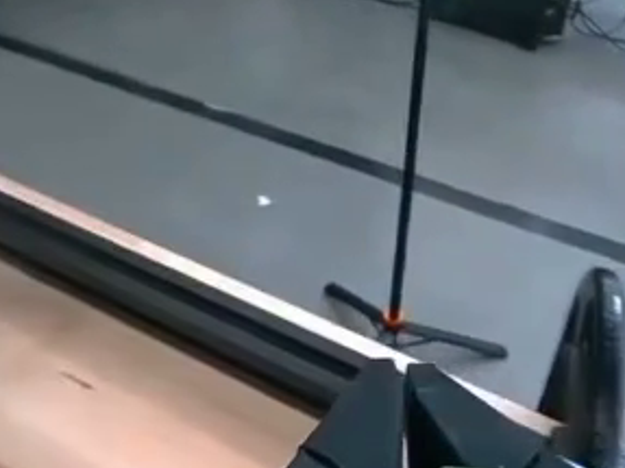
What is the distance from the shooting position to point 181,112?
2192 millimetres

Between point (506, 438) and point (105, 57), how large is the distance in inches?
102.56

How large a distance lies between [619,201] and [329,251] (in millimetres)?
784

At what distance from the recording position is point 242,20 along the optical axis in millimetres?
2761

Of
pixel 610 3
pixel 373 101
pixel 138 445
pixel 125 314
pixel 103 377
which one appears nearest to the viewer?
pixel 138 445

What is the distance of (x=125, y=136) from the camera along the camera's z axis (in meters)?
2.072

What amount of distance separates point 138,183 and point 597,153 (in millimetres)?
1277

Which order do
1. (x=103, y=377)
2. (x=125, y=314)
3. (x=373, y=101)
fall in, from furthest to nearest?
(x=373, y=101) → (x=125, y=314) → (x=103, y=377)

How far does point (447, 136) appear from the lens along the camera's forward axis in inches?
81.52

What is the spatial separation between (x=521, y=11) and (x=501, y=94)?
16.69 inches

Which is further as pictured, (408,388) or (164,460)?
(164,460)

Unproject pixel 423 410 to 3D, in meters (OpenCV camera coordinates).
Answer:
(0.014, 0.022, 0.086)

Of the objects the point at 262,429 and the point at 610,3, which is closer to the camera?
the point at 262,429

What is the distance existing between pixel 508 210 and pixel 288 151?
63.1 cm

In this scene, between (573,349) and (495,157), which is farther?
(495,157)

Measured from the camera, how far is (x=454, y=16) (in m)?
2.671

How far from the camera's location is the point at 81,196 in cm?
183.5

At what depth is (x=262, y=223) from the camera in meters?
1.750

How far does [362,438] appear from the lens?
3.04 inches

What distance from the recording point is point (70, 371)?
0.872 ft

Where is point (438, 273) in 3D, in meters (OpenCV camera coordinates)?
(0.290, 0.090, 1.601)

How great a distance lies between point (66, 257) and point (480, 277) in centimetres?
137.6

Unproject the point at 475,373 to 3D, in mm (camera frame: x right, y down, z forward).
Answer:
(322, 274, 1363)
